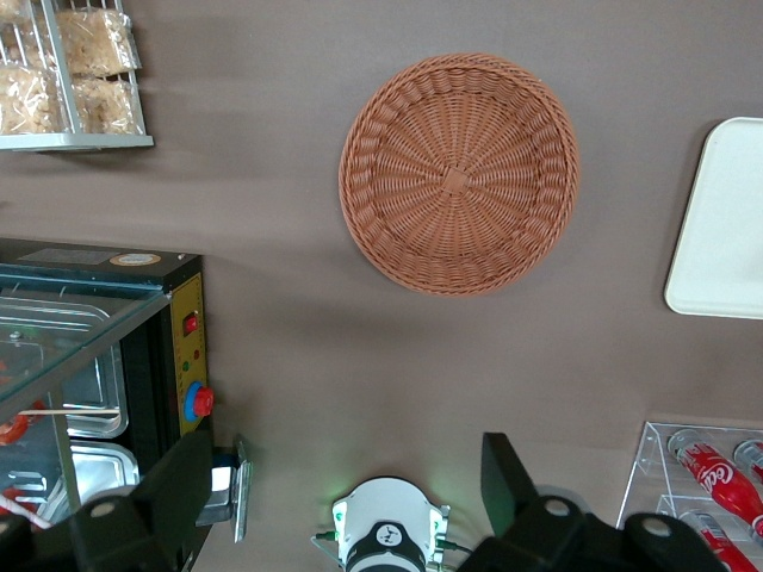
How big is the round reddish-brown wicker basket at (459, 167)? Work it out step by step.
True size ≈ 29.0 cm
Edges: (458, 54), (458, 294)
Size in pixels = 294 − 54 = 240 px
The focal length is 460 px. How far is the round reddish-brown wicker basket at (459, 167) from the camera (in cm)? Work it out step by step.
Depth = focal length × true size ÷ size in pixels = 460 × 29.0 ÷ 240 = 55.6 cm
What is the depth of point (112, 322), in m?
0.47
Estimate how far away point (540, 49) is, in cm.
56.8
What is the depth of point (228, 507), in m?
0.73
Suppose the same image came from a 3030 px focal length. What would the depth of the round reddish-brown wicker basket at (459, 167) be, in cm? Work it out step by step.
Depth = focal length × true size ÷ size in pixels = 3030 × 29.0 ÷ 240 = 366.1 cm
